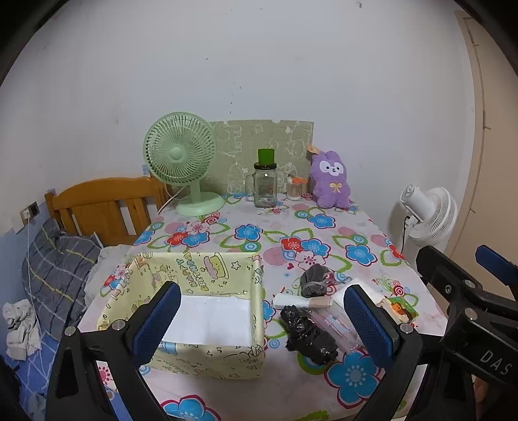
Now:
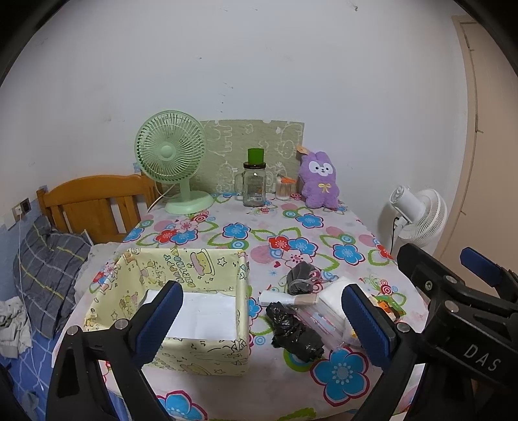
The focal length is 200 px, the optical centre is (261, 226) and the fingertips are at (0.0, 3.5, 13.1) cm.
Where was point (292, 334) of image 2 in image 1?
[306, 338]
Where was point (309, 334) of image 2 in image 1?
[323, 336]
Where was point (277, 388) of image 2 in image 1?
[291, 391]
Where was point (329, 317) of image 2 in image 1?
[343, 320]
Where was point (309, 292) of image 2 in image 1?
[323, 294]
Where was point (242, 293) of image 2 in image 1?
[258, 297]
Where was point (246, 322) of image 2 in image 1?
[262, 326]
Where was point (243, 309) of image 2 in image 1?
[259, 314]
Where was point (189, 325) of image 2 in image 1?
[203, 330]
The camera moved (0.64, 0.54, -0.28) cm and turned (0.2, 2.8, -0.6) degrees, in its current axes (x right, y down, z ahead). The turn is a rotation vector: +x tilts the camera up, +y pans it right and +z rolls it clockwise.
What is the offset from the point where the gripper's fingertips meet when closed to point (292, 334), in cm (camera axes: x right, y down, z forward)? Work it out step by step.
In image 1: (306, 338)
Lens distortion: too large to triangulate
Depth by eye ≈ 23.6 cm
Right of the camera ≈ 4.2 cm
Down from the camera ≈ 14.5 cm
From the fingertips = (right, down, depth) - fingertips = (4.2, 14.5, 23.6) - (0.0, 3.5, 13.1) = (4.2, 11.0, 10.5) cm
Is that point where the fingertips would close? no
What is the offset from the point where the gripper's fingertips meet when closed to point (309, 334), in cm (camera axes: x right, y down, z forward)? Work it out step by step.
In image 1: (323, 336)
Lens distortion: too large to triangulate
Depth by eye ≈ 23.6 cm
Right of the camera ≈ 6.5 cm
Down from the camera ≈ 14.5 cm
From the fingertips = (right, down, depth) - fingertips = (6.5, 14.5, 23.6) - (0.0, 3.5, 13.1) = (6.5, 11.0, 10.5) cm
Is that point where the fingertips would close? no
